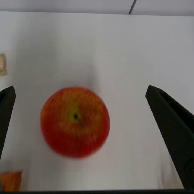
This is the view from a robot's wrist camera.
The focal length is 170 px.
1. Is it pixel (x=5, y=99) or pixel (x=41, y=156) that's farther from the camera? Format: JSON
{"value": "pixel (x=41, y=156)"}
2. What's the depth of pixel (x=191, y=42) in this frame in cm? Format: JSON
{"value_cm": 34}
3. I'd like the distance from the camera to pixel (x=4, y=25). Report lengths in cm. Format: JSON
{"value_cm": 28}
4. What's the range from the camera to pixel (x=176, y=146) in cm? Format: JSON
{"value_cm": 10}
5. Please report the distance between the lens and pixel (x=15, y=174). Report lengths in cm. Format: JSON
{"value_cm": 18}
6. From where this photo was taken, how far away is pixel (x=190, y=14) in cm? Format: JSON
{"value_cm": 36}
7. How far is it from pixel (x=190, y=14) over to pixel (x=176, y=146) in cm? Format: JSON
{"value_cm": 35}
8. need distance pixel (x=41, y=156) to pixel (x=4, y=25)
Report lengths in cm. Format: JSON
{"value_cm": 23}
